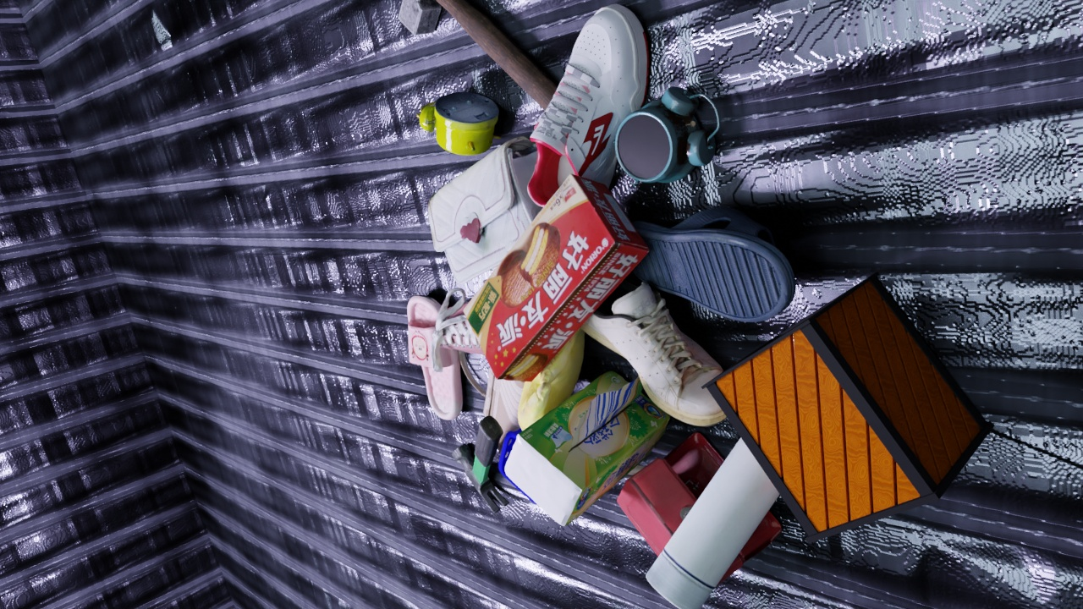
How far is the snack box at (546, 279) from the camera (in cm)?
89.9
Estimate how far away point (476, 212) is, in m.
0.969
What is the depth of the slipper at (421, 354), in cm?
127.1
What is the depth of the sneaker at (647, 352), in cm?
88.0
